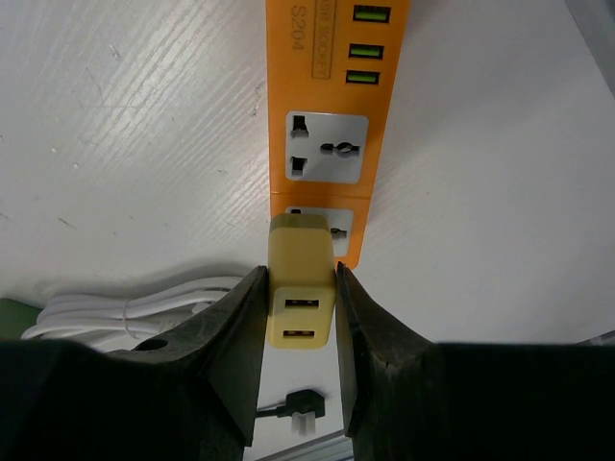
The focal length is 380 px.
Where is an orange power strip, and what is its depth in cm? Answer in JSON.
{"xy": [333, 50], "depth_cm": 13.5}
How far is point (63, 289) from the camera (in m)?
0.278
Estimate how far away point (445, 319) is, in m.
0.301
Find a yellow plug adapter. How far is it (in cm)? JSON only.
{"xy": [302, 266], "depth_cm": 14.7}
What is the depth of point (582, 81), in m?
0.173
